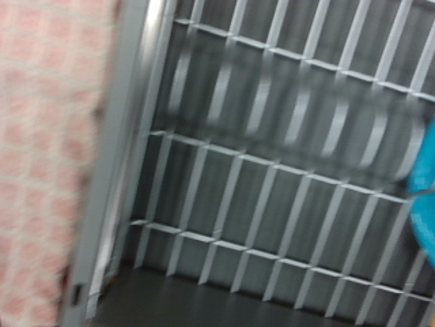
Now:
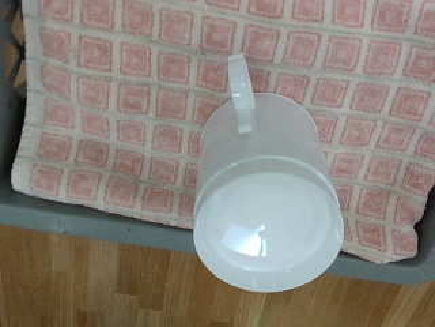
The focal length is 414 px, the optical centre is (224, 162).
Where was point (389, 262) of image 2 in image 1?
out of view
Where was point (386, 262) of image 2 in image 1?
out of view
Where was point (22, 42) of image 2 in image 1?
out of view
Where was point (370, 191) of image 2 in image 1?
[20, 268]
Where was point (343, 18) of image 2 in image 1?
out of view
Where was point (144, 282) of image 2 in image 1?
out of view
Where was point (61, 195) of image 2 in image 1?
out of view
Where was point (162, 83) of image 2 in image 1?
out of view
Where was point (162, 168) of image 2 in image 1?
out of view
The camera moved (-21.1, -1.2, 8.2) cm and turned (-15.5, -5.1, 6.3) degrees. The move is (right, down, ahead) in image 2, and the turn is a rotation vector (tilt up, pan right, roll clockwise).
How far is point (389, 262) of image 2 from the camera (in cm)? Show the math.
Same point in image 1: out of view, so can't triangulate
Estimated depth ≈ 26.2 cm
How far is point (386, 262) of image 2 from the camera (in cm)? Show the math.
Same point in image 1: out of view, so can't triangulate
Estimated depth ≈ 25.8 cm
